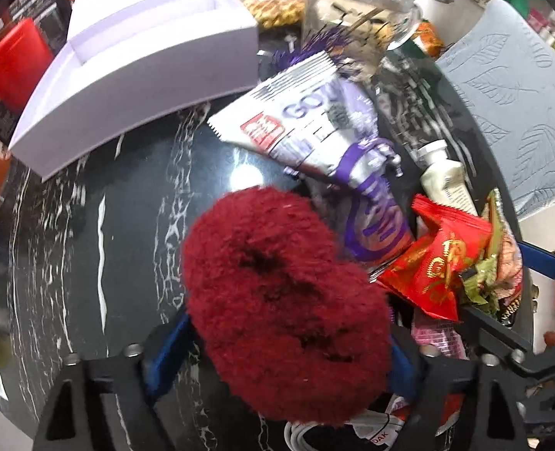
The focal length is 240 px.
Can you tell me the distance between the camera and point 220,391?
3.75 inches

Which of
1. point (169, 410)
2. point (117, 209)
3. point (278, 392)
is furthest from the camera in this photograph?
point (117, 209)

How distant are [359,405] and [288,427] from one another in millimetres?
58

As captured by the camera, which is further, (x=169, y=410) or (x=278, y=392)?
(x=169, y=410)

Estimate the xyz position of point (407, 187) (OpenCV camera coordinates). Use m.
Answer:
(0.083, -0.025, 0.133)

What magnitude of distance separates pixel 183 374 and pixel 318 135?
12.6cm

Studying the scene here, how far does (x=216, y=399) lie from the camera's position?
9.4 cm

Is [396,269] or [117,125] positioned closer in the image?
[396,269]

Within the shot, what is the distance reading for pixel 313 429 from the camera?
0.291 ft

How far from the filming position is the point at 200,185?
0.13 meters

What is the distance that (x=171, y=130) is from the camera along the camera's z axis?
0.14m

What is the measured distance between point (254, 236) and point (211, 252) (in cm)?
1.5

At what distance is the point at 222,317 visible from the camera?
6.5cm

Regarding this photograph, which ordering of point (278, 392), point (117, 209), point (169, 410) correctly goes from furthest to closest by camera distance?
point (117, 209) > point (169, 410) > point (278, 392)

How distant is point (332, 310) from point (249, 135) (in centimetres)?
6.3

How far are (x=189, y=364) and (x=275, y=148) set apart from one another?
0.353 ft

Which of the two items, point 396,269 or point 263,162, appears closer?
point 396,269

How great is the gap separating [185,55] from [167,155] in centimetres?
6.6

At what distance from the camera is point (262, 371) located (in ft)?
0.20

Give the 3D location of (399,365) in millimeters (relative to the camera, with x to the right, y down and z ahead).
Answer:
(43, 48, 64)

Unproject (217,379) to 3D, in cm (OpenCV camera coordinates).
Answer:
(-3.0, 7.6, 9.7)

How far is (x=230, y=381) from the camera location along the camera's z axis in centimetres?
6.1

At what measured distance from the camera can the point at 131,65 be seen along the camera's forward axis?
0.309 ft
